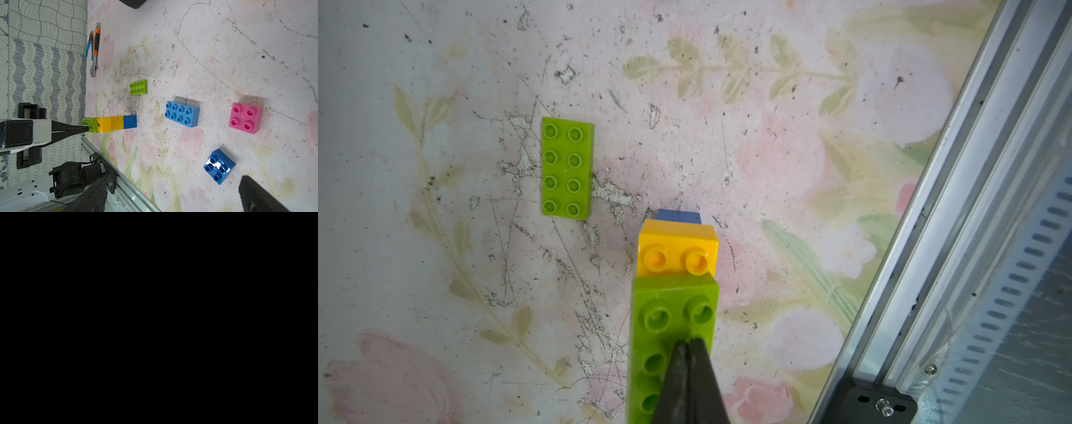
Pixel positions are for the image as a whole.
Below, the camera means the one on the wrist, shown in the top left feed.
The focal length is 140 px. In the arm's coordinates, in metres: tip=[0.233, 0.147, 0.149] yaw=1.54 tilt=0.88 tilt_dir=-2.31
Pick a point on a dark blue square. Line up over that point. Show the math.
Dark blue square: at (219, 166)
Where the gripper would land: (238, 149)
Gap right in the image ≈ -0.021 m
Gap up in the image ≈ -0.023 m
Image right, in the arm's axes = (cos(yaw), sin(yaw)) = (cos(1.54), sin(1.54)) = (0.031, 1.000)
Image up, in the arm's axes = (-sin(yaw), cos(yaw)) = (-1.000, 0.031)
Move = gap right · image right + gap up · image up = -0.021 · (0.031, 1.000) + (-0.023) · (-1.000, 0.031) = (0.022, -0.022) m
Goal = tip + move = (0.233, 0.147) + (0.022, -0.022) = (0.255, 0.125) m
Distance to move = √(0.022² + (-0.022)²) = 0.031 m
Lined up already (within 0.02 m)? 0.031 ≥ 0.02, so no
